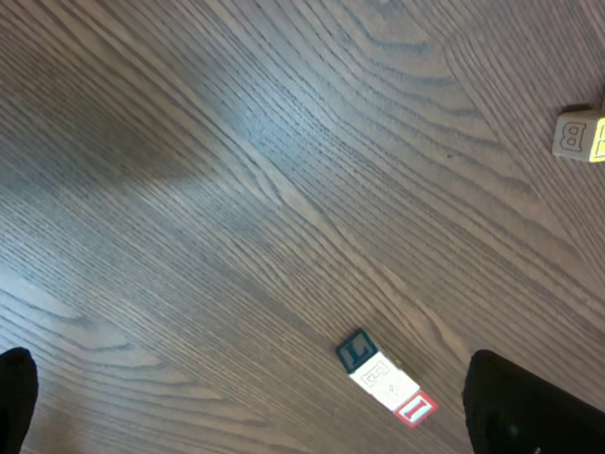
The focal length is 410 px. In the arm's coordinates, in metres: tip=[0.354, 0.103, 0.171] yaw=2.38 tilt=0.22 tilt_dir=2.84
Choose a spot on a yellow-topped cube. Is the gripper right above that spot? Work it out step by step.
Yellow-topped cube: pixel (591, 134)
Going straight down, the gripper lands at: (188, 183)
Offset right in the image: about 0.264 m
Offset up in the image: about 0.032 m
Image right, in the arm's axes = (cos(yaw), sin(yaw)) = (cos(2.38), sin(2.38)) = (-0.724, 0.690)
Image up, in the arm's axes = (-sin(yaw), cos(yaw)) = (-0.690, -0.724)
Move = offset right * image right + offset up * image up = 0.264 * (-0.724, 0.690) + 0.032 * (-0.690, -0.724) = (-0.213, 0.159) m
Goal = tip + move = (0.354, 0.103) + (-0.213, 0.159) = (0.141, 0.262) m
Distance to move = sqrt((-0.213)^2 + 0.159^2) = 0.266 m
Lined up (within 0.02 m)? 0.266 >= 0.02, so no
